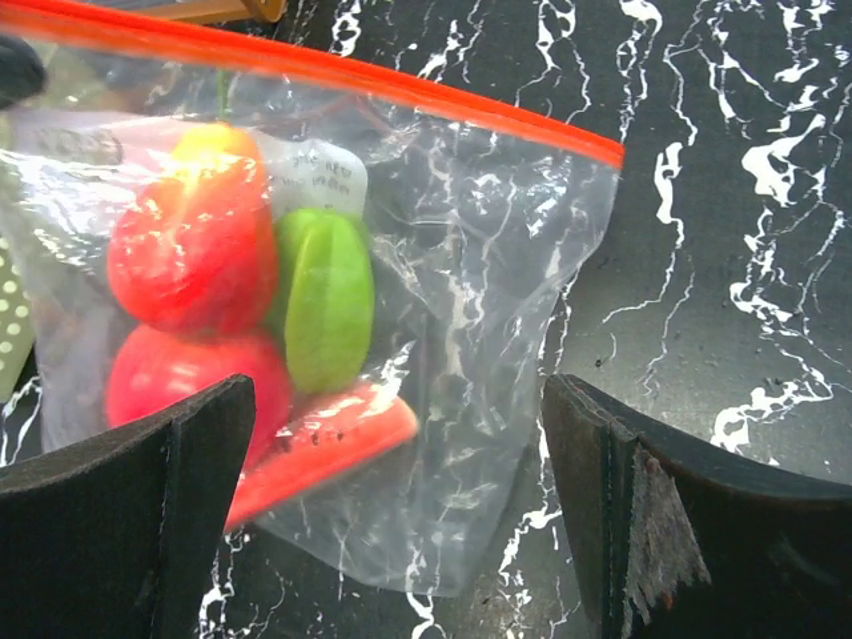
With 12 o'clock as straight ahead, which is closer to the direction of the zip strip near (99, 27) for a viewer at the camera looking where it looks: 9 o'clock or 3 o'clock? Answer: 9 o'clock
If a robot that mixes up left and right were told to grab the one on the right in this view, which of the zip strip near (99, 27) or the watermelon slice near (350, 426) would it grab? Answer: the zip strip
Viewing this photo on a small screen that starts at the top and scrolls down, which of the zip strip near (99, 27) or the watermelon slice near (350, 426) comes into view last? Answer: the watermelon slice
